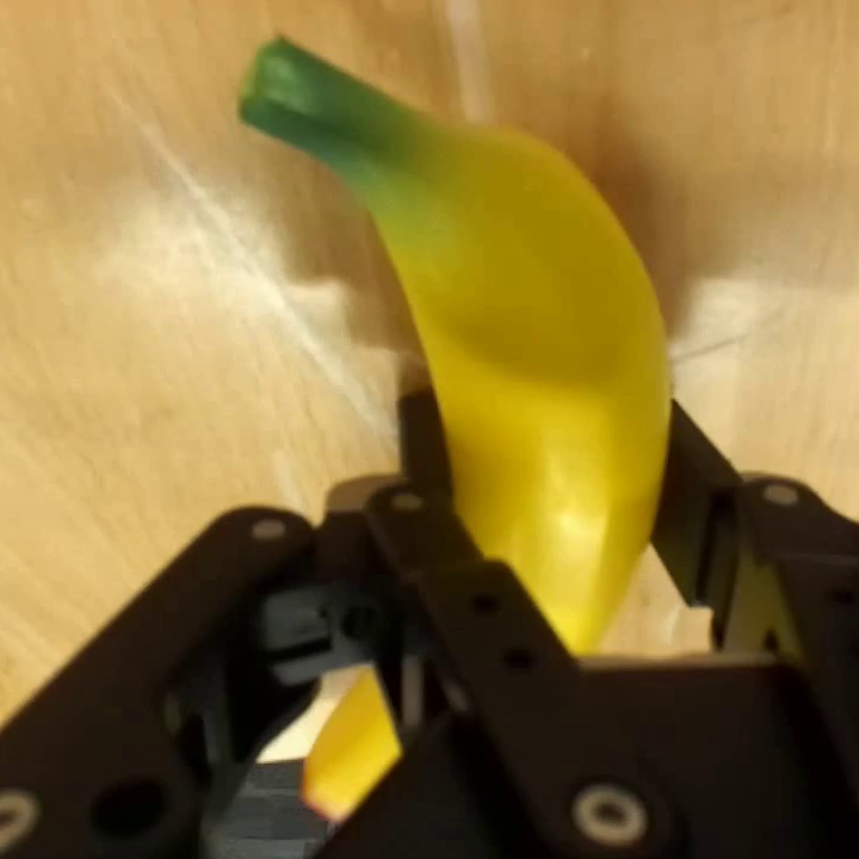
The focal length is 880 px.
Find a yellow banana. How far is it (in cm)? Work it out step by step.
Position in the image: (532, 302)
Endpoints: (424, 349), (627, 238)
Span in the image = √((627 - 424)² + (349 - 238)²) = 231 px
Actual span ≈ 3.3 cm
Distance = focal length × actual span / span in the image = 880 × 3.3 / 231 = 12.6 cm
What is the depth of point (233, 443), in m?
0.17
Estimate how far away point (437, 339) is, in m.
0.13
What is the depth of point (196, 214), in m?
0.13
